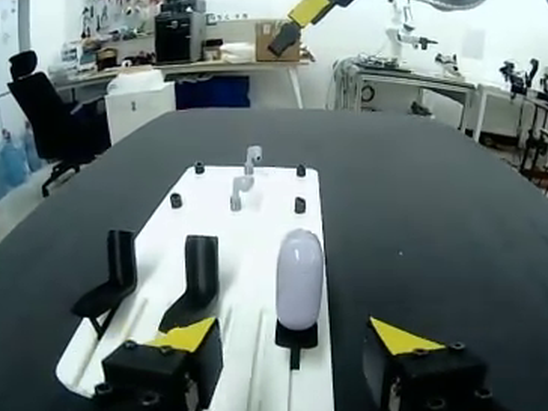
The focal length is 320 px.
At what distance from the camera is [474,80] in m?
2.176

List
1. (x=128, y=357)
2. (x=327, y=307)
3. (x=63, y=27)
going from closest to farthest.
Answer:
(x=128, y=357) < (x=327, y=307) < (x=63, y=27)

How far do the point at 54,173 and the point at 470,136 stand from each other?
385.4cm

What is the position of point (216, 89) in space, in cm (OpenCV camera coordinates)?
(-53.1, -103.6, 269.4)

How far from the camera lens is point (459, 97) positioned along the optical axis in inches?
86.93

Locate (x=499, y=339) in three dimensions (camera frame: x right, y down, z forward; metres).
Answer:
(0.150, 0.092, 0.161)

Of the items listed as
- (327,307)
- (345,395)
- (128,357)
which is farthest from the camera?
(327,307)

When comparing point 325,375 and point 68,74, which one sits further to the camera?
point 68,74

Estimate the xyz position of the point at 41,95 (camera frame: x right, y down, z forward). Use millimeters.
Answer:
(-1493, -684, 1532)

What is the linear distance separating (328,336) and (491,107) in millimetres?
3695

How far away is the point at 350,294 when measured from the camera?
0.213m

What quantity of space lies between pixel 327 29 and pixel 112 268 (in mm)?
3050

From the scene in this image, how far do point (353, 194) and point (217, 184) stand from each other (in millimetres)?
150

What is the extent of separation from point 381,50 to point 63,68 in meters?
3.254

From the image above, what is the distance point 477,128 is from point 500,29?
4.070ft

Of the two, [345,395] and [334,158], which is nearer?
[345,395]

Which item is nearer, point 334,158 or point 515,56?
point 334,158

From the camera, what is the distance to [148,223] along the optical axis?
0.909 feet

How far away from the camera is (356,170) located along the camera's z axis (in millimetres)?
400

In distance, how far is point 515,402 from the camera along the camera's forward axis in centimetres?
11.8

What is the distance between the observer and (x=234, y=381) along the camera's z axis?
0.147 m

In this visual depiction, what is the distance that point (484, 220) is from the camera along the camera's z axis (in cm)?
29.2

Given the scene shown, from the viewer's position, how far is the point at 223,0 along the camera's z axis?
8.518 ft
